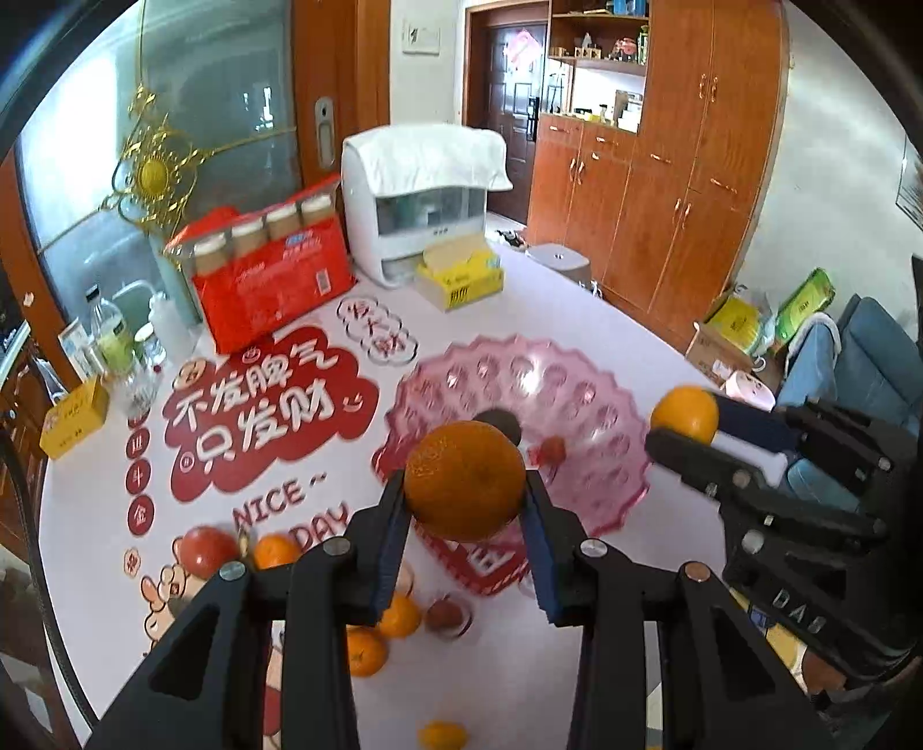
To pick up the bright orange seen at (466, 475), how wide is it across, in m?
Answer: 0.038 metres
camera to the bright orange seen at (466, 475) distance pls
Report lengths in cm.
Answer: 10.3 centimetres
